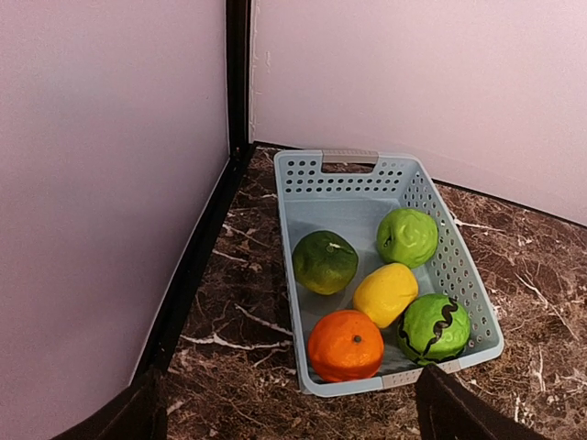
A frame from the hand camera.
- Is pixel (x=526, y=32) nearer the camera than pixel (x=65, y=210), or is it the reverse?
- Pixel (x=65, y=210).
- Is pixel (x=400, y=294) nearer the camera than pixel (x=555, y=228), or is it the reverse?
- Pixel (x=400, y=294).
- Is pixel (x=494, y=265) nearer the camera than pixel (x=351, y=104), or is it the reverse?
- Pixel (x=494, y=265).
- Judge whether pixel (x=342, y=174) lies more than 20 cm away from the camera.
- Yes.
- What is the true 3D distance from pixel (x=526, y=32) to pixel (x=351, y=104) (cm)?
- Approx. 31.7 cm.
